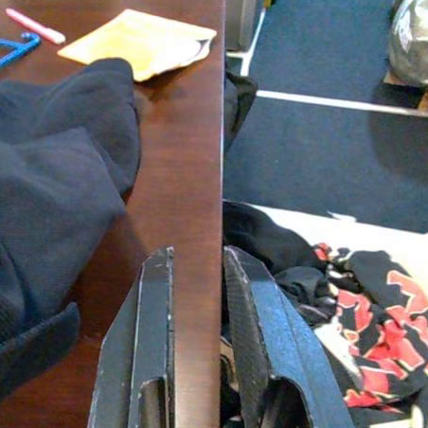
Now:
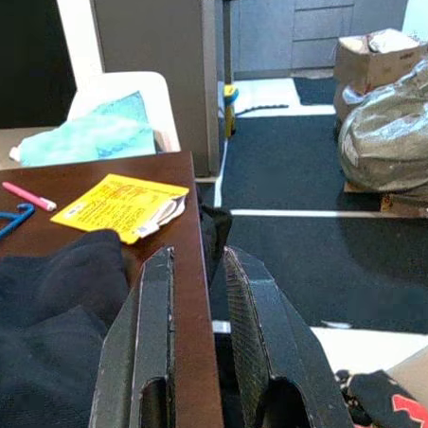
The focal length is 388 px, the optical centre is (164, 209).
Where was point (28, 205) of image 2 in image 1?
[34, 36]
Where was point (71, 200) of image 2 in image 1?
[82, 34]
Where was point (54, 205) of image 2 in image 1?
[63, 39]
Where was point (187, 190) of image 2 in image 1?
[214, 33]
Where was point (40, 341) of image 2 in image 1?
[33, 153]
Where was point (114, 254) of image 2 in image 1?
[124, 86]
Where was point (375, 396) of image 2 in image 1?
[372, 270]
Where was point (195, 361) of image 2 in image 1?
[200, 202]
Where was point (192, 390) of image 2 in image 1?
[193, 228]
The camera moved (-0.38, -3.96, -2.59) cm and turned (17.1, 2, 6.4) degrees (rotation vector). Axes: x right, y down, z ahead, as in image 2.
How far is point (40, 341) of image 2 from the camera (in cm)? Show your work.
Match in image 1: (33, 153)
Lens distortion: small
Corrected for the turn = (33, 153) rotated by (-17.1, -2, -6.4) degrees = (18, 286)
Disparity in y = 286 - 341 = -55 px
Pixels from centre = 286 - 209 = 77 px
Depth = (focal length * move down - pixels from centre * move ahead) / disparity = (388 * (-3.96) - 77 * (-2.59)) / (-55) = (-1536.48 - (-199.43)) / (-55) = -1337.05 / (-55) = 24.3 cm
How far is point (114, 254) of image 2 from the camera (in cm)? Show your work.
Match in image 1: (124, 86)
Lens distortion: small
Corrected for the turn = (124, 86) rotated by (-17.1, -2, -6.4) degrees = (106, 211)
Disparity in y = 211 - 254 = -43 px
Pixels from centre = 211 - 209 = 2 px
Depth = (focal length * move down - pixels from centre * move ahead) / disparity = (388 * (-3.96) - 2 * (-2.59)) / (-43) = (-1536.48 - (-5.18)) / (-43) = -1531.3 / (-43) = 35.6 cm
